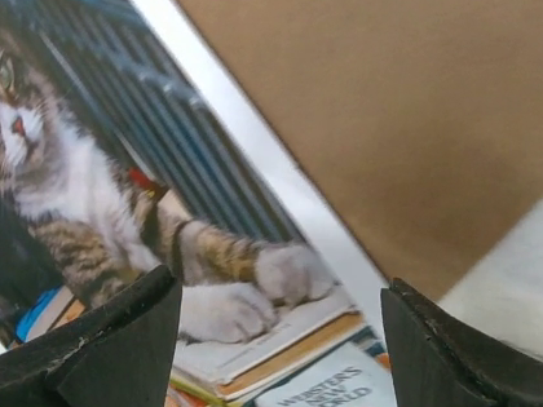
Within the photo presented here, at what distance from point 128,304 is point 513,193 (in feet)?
0.364

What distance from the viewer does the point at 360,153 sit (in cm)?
16.7

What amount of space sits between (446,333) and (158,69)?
0.498 feet

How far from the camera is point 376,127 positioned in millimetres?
161

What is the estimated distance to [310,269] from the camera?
19.2cm

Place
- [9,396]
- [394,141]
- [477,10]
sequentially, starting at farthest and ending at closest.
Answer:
[394,141]
[477,10]
[9,396]

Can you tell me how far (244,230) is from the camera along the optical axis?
204 mm

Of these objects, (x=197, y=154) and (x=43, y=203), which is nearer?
(x=197, y=154)

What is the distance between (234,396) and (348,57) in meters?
0.166

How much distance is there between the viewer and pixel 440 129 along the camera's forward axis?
0.495 ft

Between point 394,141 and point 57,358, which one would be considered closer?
point 57,358

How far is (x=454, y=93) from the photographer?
145 millimetres

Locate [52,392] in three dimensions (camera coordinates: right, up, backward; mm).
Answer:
(-32, -28, -75)

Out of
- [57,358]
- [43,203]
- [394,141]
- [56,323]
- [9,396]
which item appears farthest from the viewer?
[56,323]

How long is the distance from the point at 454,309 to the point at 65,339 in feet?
0.409

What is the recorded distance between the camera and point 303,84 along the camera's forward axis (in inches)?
6.70

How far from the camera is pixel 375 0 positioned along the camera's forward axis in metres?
0.149

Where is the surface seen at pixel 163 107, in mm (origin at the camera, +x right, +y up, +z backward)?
(-43, 38, -206)

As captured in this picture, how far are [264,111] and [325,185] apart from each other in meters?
0.034

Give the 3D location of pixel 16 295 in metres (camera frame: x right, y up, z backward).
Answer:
(-0.159, -0.057, -0.321)

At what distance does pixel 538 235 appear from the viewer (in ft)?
0.478

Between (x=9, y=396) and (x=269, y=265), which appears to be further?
(x=269, y=265)

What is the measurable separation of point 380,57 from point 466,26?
2.6 centimetres
